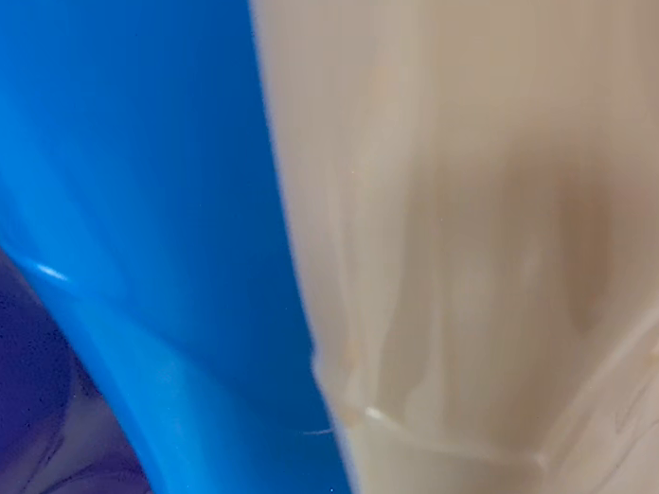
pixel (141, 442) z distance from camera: 142mm
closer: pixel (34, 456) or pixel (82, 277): pixel (82, 277)
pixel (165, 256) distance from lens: 114mm
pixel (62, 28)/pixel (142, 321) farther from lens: pixel (142, 321)
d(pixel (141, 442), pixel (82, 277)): 41mm
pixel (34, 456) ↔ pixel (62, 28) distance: 143mm
